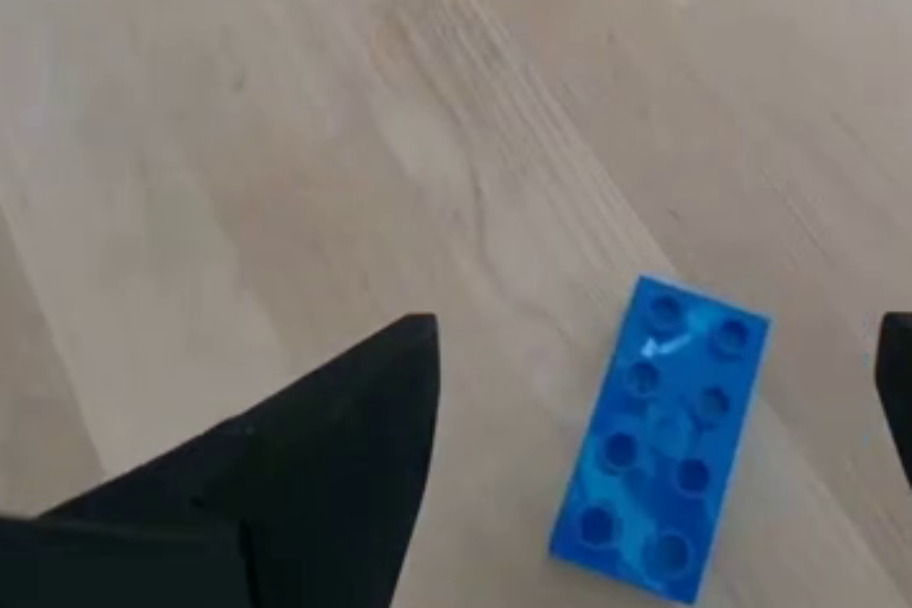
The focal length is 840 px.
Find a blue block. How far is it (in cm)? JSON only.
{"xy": [658, 431], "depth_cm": 17.8}
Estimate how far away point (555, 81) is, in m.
0.234
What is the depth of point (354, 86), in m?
0.230
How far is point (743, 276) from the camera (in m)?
0.213
